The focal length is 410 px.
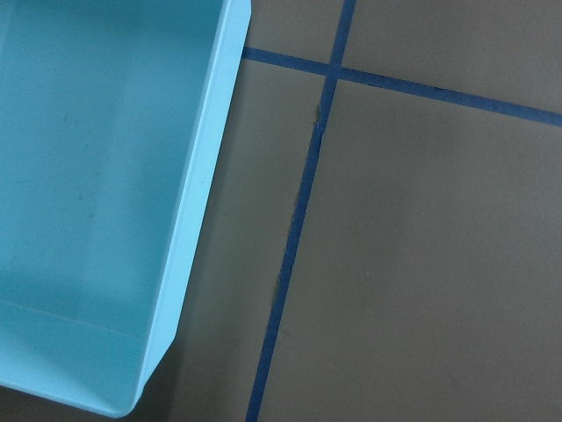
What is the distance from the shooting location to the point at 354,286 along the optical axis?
34.7 centimetres

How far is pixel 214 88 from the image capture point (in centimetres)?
26.2

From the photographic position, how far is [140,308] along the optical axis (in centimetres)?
35.4

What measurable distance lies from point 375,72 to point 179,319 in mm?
271

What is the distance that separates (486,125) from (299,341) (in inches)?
9.52

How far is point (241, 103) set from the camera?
350 mm

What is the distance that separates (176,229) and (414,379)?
0.792 feet

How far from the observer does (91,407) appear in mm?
252

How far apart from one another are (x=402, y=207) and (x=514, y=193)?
3.65 inches

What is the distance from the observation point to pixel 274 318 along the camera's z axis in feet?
1.150

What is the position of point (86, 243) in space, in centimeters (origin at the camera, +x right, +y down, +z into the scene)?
(-17.2, 2.9, 35.6)

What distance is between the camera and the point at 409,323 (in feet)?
1.132

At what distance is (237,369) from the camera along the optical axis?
1.156ft

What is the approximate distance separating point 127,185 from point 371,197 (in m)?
0.211

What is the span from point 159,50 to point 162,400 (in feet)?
1.000

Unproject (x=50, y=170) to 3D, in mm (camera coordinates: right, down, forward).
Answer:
(-204, -35, 357)

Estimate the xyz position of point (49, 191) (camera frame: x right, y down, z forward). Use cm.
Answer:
(-20.5, -1.6, 35.8)

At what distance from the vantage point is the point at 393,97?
0.344 meters
